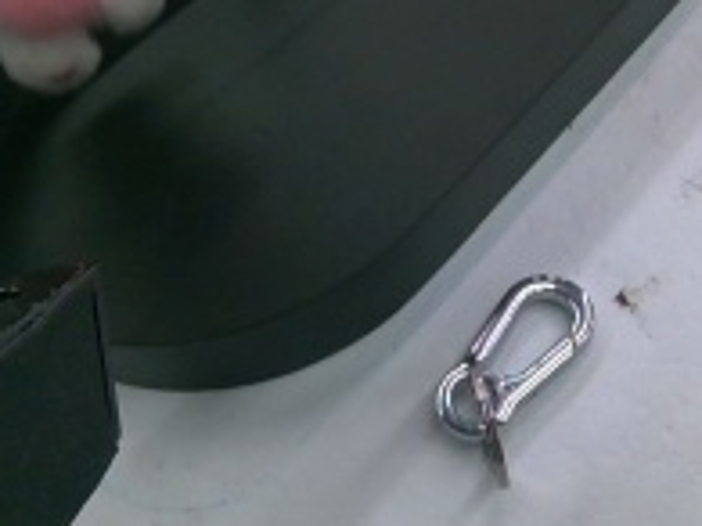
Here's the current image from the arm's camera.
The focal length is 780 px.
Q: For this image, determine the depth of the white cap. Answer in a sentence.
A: This photo doesn't show any white cap.
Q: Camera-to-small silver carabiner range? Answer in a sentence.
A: It's roughly 19.0 cm from the lens.
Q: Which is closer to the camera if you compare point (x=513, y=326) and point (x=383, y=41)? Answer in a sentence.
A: It looks like point (x=513, y=326) is nearer.
